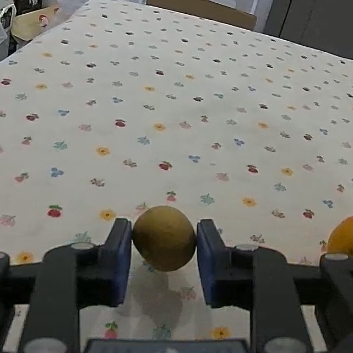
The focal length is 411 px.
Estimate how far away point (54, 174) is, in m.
0.212
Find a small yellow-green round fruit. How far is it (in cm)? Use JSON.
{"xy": [164, 238], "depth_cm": 14.3}
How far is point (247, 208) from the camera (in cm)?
22.2
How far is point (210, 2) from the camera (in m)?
1.572
